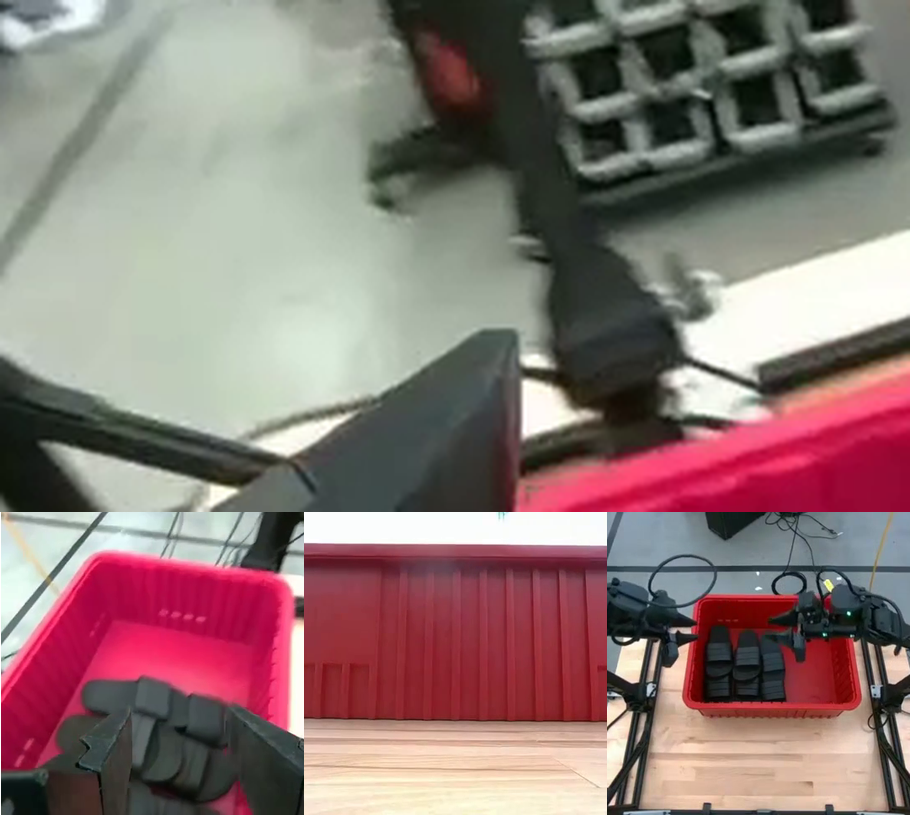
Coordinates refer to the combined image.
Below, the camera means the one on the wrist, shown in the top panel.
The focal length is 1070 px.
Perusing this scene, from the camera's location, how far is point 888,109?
219.4 cm

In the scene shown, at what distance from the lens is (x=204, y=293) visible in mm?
2830

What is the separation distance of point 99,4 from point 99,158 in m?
1.50

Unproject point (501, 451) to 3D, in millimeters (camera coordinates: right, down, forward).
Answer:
(4, 17, 95)

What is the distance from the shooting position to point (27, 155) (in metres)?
4.02

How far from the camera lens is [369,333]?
2.45 meters

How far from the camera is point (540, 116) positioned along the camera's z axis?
602 mm

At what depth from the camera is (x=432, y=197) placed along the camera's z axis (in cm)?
280.6

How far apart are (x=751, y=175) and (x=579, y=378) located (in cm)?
181.6

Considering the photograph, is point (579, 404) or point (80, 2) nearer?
point (579, 404)

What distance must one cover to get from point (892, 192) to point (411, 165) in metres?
1.29

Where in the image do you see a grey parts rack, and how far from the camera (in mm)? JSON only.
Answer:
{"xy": [698, 53], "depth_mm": 2164}

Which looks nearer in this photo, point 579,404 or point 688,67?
point 579,404

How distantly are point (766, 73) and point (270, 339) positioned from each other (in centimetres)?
128.0

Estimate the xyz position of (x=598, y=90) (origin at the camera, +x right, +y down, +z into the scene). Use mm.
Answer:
(311, -353, 2233)

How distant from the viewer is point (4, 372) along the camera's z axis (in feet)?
2.14

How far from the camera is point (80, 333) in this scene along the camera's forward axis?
113.69 inches

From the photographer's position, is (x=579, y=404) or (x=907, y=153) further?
(x=907, y=153)
